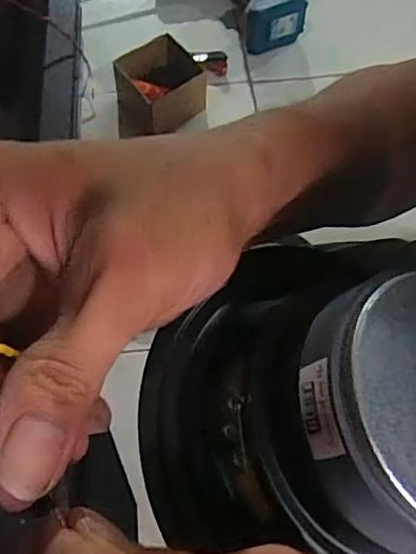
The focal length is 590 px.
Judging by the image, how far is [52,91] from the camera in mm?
826

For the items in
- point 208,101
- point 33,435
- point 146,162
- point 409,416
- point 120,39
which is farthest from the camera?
point 120,39

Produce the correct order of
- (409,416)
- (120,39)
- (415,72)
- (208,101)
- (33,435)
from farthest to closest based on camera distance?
(120,39)
(208,101)
(415,72)
(409,416)
(33,435)

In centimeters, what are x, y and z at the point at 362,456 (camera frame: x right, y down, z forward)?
(4.6, 5.4, 17.8)

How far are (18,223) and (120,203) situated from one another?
0.03 metres

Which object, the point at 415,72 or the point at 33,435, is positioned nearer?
the point at 33,435

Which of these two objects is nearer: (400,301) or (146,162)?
(146,162)

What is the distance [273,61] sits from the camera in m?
0.92

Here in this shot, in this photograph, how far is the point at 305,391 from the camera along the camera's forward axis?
7.64 inches

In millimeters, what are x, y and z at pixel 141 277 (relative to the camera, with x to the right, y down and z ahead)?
(-16, 0, 141)

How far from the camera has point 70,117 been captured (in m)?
0.83

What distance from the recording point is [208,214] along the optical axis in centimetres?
15.9

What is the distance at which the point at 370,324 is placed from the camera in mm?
193

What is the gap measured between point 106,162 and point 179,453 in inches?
4.73

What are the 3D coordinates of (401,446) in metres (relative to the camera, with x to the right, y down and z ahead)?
(0.058, 0.051, 0.180)

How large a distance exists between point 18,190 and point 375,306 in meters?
0.12

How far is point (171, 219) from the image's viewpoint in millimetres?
151

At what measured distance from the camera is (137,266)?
14.0 cm

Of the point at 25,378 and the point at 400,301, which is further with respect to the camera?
the point at 400,301

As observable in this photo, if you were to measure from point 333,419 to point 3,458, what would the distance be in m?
0.10

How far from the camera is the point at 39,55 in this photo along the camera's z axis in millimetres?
812

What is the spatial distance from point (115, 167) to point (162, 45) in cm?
74.2

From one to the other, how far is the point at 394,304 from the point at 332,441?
0.171 ft
